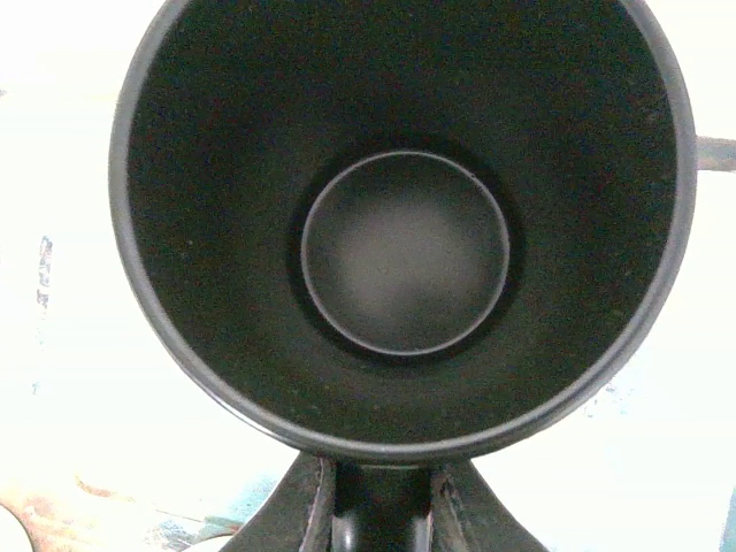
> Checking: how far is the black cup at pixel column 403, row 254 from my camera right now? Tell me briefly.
Looks like 12.4 cm.
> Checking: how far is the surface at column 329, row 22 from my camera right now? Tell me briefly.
Looks like 8.2 cm.
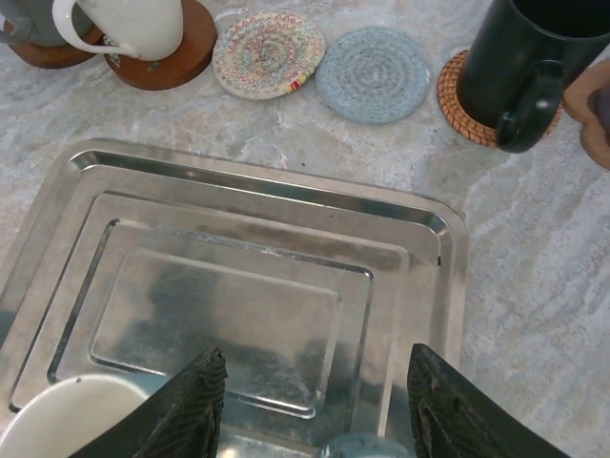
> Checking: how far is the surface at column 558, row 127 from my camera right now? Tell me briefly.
Looks like 31.8 cm.
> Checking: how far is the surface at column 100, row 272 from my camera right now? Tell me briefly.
Looks like 29.4 cm.
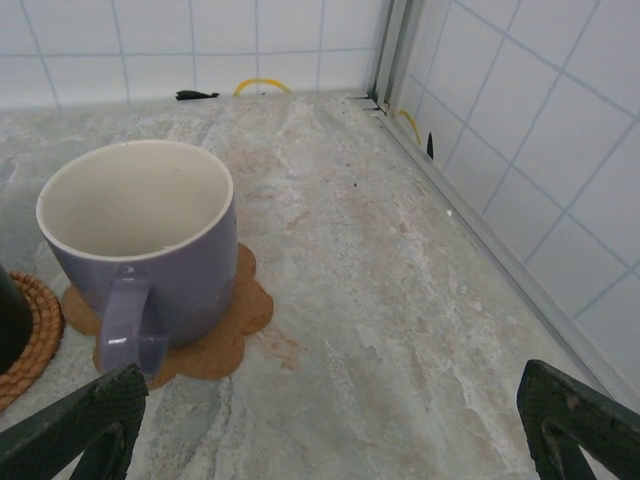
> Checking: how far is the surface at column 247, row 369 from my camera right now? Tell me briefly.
Looks like 22.6 cm.
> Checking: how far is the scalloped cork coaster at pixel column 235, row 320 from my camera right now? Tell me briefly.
Looks like 24.0 cm.
